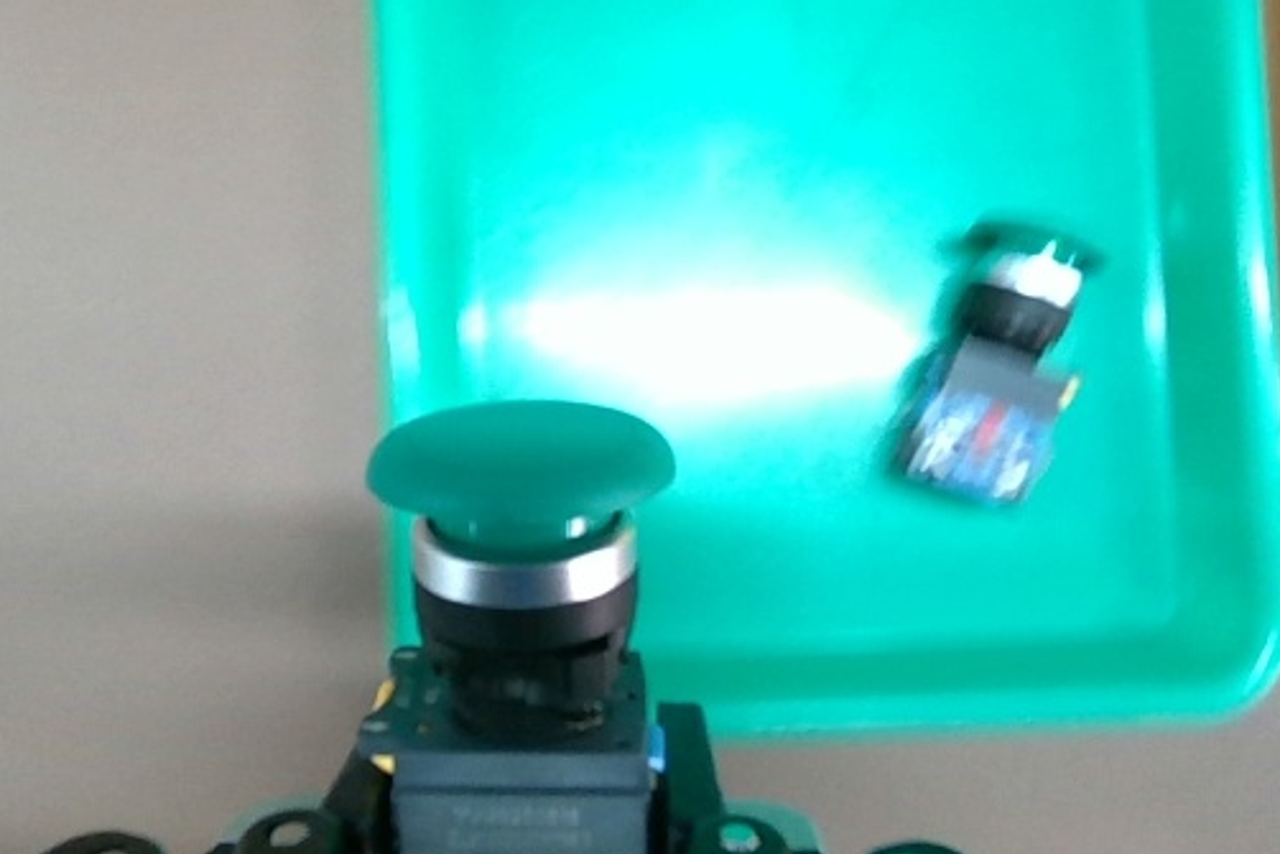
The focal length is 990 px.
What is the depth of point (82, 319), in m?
0.30
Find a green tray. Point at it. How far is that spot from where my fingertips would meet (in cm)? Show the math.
Where the fingertips would meet: at (545, 760), depth ≈ 16.4 cm
Green tray: at (725, 47), depth ≈ 30.2 cm
Forward = object depth − fingertip depth = 30.2 − 16.4 = 13.8 cm
Right of the fingertips ≈ 4.6 cm
Down from the fingertips ≈ -16.9 cm
Total distance = √(forward² + right² + down²) = √(13.8² + 4.6² + (-16.9)²) = 22.3 cm
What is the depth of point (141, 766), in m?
0.30
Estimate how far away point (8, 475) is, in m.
0.30
